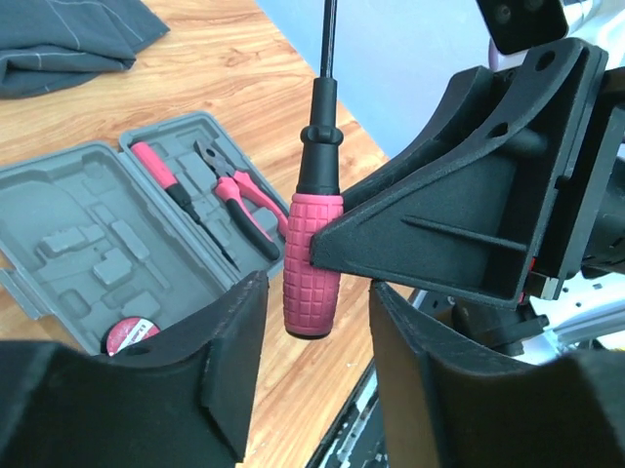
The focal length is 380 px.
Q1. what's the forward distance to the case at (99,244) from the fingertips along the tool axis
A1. 0.115 metres

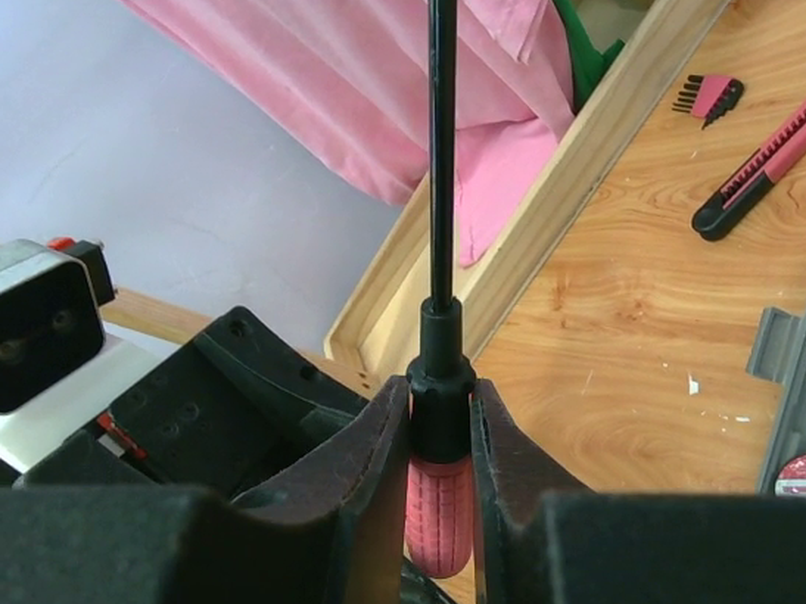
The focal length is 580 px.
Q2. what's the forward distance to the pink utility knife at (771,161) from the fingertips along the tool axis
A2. 0.245 metres

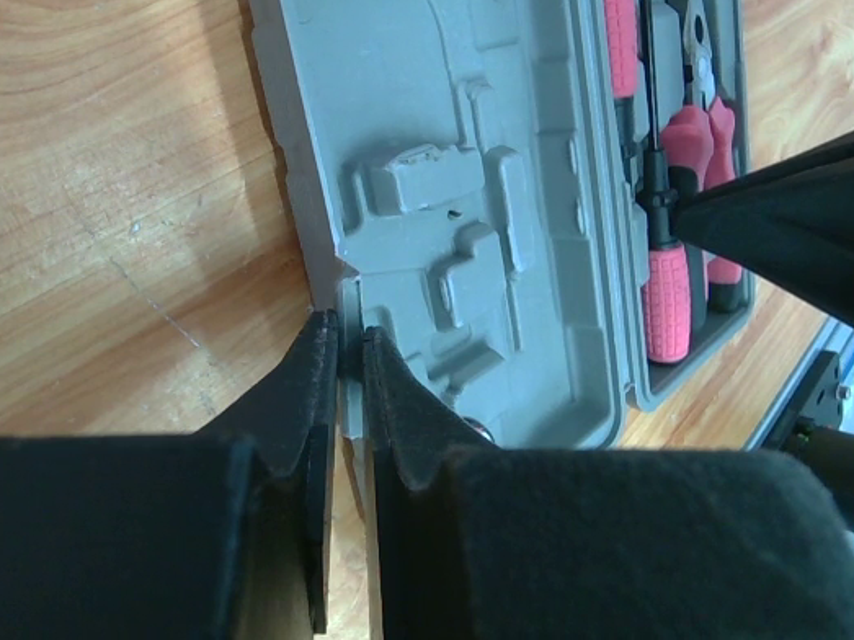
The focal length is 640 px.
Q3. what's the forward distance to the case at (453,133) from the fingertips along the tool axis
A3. 0.081 metres

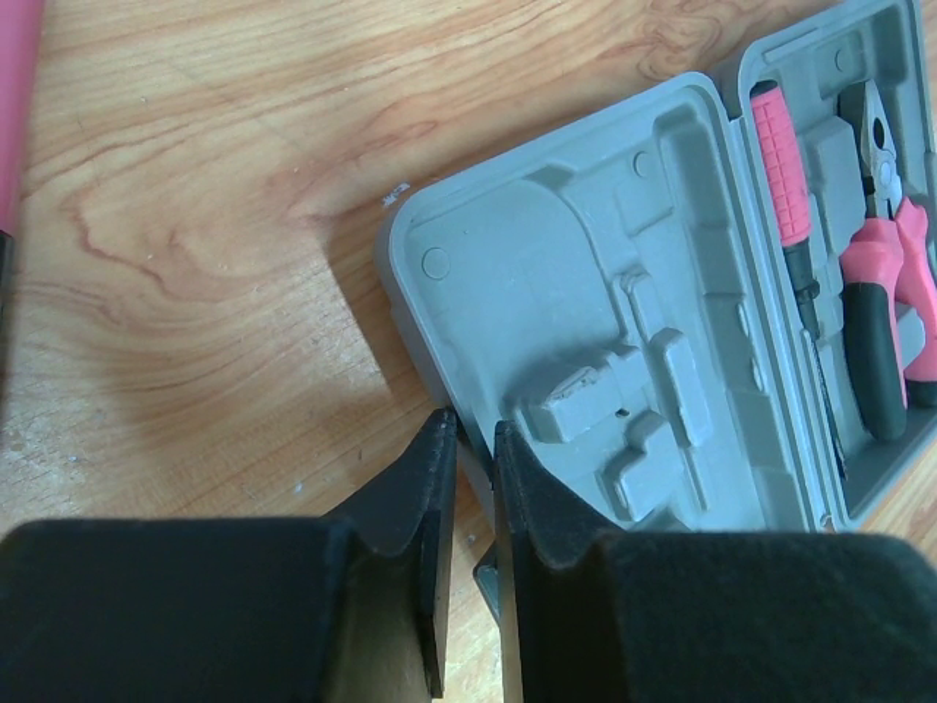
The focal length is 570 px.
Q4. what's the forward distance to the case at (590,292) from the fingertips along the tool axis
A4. 0.048 metres

